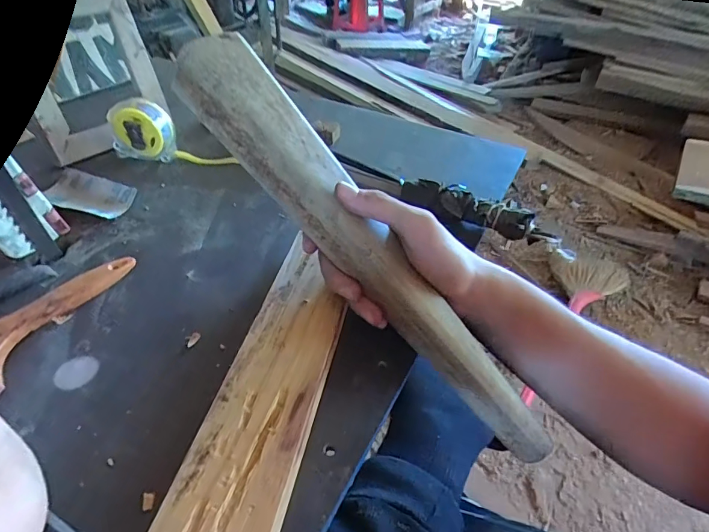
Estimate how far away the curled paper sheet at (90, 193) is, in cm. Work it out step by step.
Edge pixels: (53, 184), (129, 208)
Physical size ≈ 8.2 cm
Size in pixels = sqrt((129 - 53)^2 + (208 - 184)^2) = 80 px
Focal length ≈ 440 px
Depth = focal length * physical size / size in pixels = 440 * 8.2 / 80 = 45.1 cm
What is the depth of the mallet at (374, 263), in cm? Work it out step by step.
Edge pixels: (189, 42), (545, 457)
Physical size ≈ 37.7 cm
Size in pixels = sqrt((545 - 189)^2 + (457 - 42)^2) = 547 px
Depth = focal length * physical size / size in pixels = 440 * 37.7 / 547 = 30.3 cm
